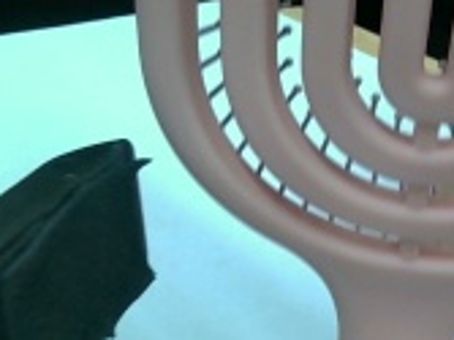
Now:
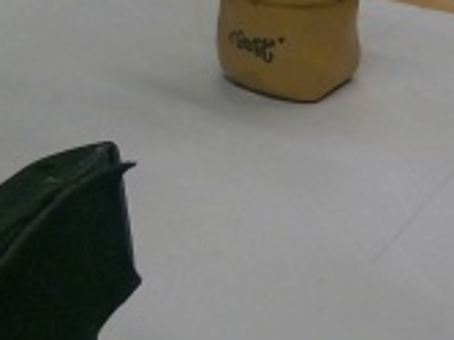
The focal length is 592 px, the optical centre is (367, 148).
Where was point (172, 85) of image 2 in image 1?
hidden
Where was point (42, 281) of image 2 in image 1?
on the gripper
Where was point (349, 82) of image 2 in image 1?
out of view
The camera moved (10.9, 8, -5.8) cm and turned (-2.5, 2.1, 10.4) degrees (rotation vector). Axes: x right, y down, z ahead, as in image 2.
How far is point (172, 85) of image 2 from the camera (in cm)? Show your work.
Match in image 1: hidden, so can't triangulate
Depth by eye ≈ 35.4 cm
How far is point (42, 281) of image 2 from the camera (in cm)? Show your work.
Match in image 1: it moves with the camera, so can't triangulate
Depth by eye ≈ 6.6 cm
